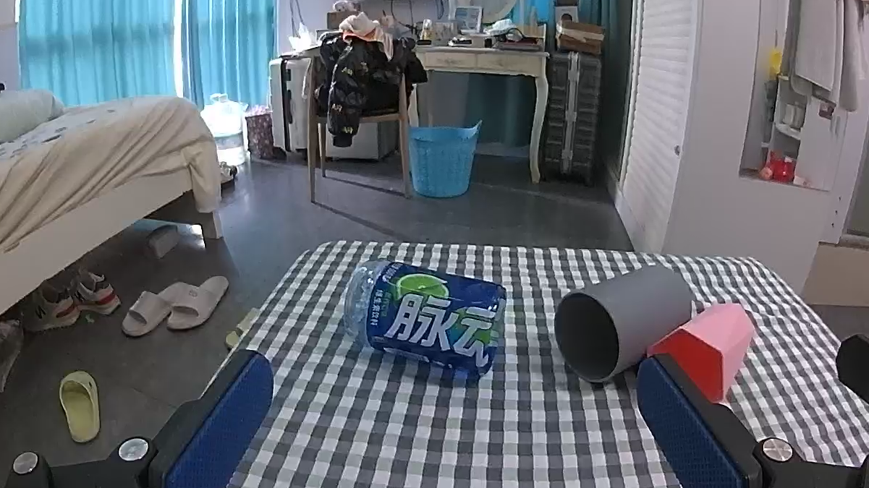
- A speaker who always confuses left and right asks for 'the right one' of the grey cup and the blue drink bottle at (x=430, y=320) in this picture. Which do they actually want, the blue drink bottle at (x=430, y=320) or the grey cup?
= the blue drink bottle
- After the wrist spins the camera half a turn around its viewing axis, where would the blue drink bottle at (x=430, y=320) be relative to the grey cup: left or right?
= right
